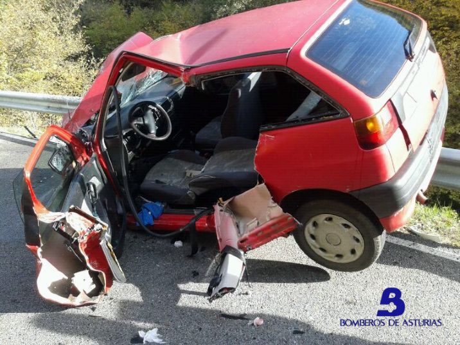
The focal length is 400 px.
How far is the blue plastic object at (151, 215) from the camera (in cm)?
320.3
